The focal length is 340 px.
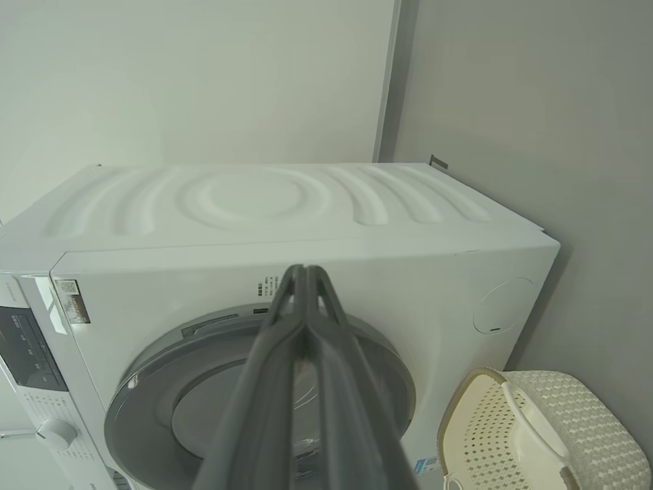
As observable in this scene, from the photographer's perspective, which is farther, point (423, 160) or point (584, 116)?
point (423, 160)

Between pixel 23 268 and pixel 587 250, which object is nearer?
pixel 23 268

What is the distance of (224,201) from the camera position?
0.547 meters

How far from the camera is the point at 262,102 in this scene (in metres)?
0.900

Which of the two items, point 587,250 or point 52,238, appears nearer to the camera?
point 52,238

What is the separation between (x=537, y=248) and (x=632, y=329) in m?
0.148

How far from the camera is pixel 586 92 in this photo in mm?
507

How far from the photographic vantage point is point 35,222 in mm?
411

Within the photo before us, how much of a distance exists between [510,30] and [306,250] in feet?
1.898

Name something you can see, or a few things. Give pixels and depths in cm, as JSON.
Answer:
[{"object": "basket", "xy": [545, 436], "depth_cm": 43.4}, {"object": "washing machine", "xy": [266, 211], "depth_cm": 51.9}]

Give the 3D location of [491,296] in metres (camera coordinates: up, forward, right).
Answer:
(-0.076, 0.521, 0.241)

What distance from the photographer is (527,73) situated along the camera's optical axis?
606 mm

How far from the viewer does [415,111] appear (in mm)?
967

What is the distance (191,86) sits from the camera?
2.753 ft

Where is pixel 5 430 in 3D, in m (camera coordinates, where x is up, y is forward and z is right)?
(-0.712, 1.105, -1.223)

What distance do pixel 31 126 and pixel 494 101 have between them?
109.5 cm

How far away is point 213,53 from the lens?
0.822 metres

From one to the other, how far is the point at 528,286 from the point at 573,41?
375mm
